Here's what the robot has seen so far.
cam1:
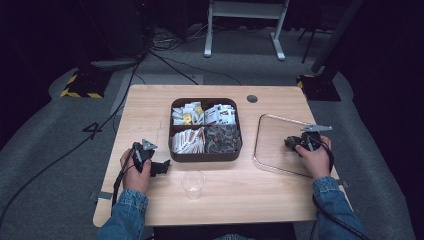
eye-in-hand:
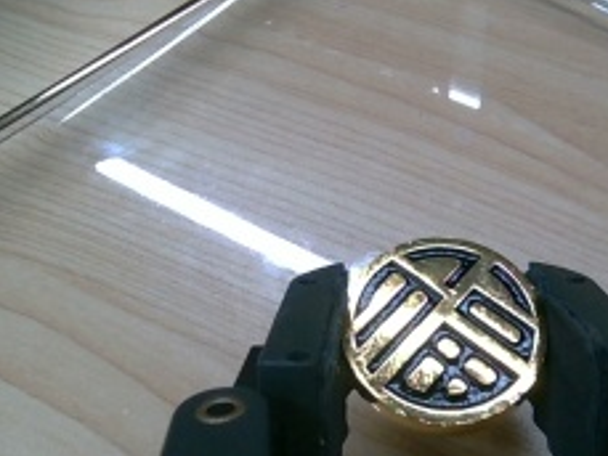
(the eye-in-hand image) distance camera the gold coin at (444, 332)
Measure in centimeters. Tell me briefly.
The range from the camera to the gold coin at (444, 332) is 8.7 cm.
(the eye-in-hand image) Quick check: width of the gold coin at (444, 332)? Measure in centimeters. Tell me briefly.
The width of the gold coin at (444, 332) is 2.9 cm.
